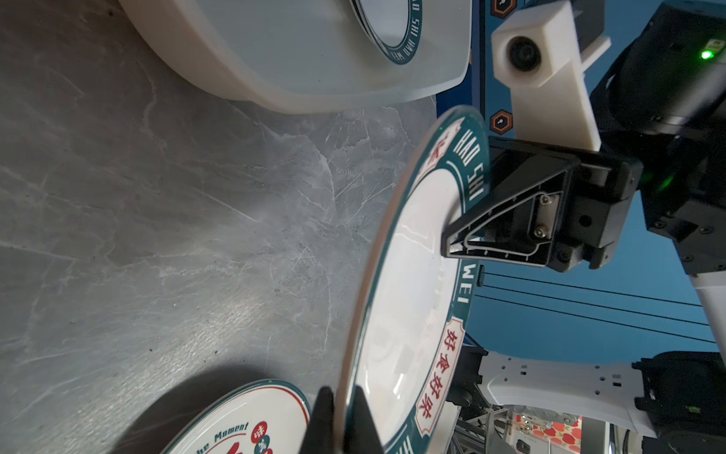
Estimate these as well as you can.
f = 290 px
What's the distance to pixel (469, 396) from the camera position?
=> 0.508 meters.
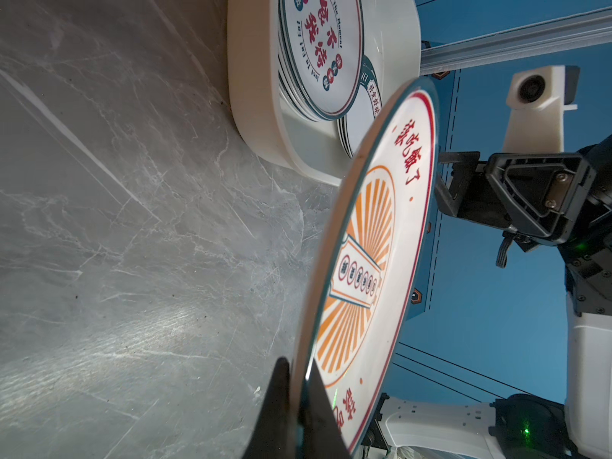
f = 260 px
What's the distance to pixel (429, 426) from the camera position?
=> 0.449 meters.
